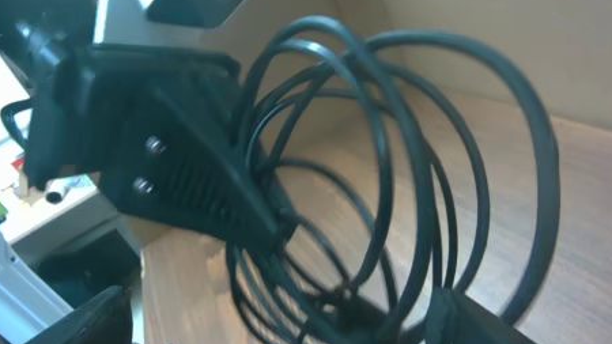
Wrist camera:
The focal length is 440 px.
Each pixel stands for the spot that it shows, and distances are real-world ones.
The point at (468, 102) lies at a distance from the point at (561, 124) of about 21 centimeters.
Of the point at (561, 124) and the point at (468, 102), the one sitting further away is the point at (468, 102).
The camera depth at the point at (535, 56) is 73 centimeters.
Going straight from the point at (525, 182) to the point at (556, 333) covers 25 centimeters.
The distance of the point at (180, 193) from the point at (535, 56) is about 73 centimeters.
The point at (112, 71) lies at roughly 16 centimeters from the camera.
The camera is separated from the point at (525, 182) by 67 centimeters.
